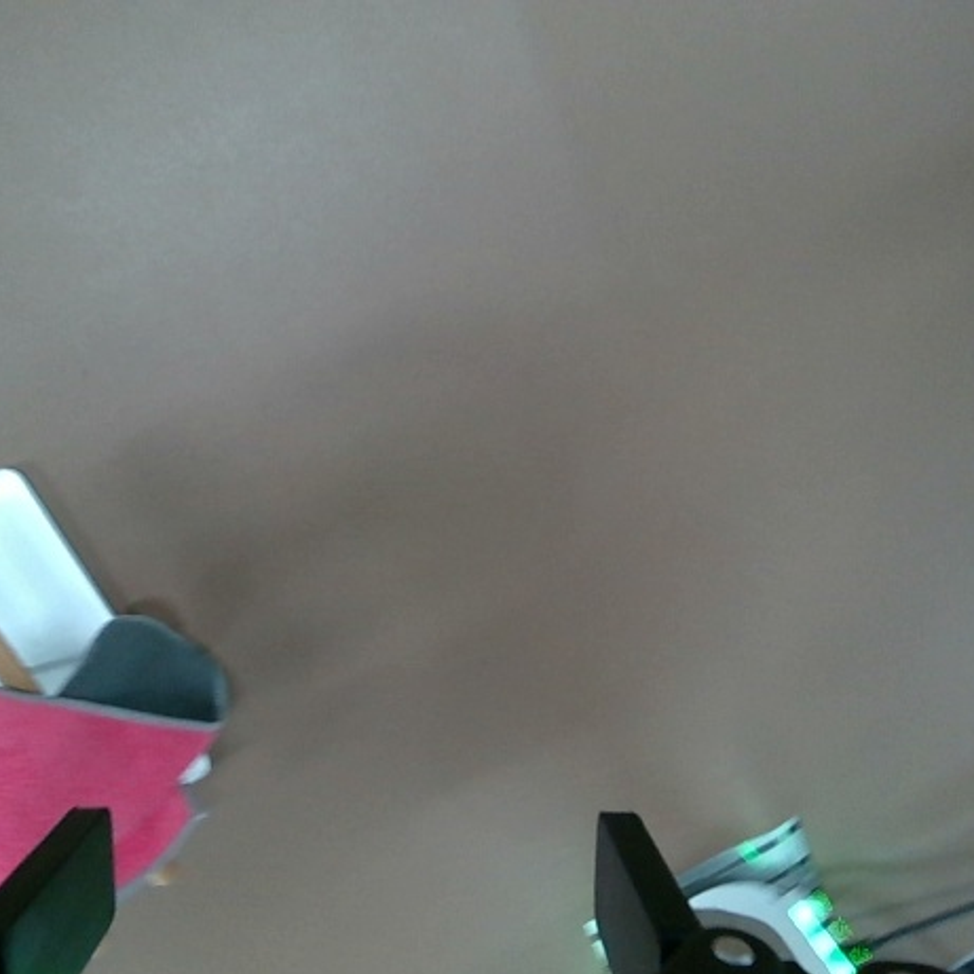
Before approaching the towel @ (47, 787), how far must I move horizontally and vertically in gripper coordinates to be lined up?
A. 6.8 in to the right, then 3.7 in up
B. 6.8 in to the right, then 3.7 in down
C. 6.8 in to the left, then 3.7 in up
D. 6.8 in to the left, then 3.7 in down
D
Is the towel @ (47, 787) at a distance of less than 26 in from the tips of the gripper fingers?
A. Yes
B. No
A
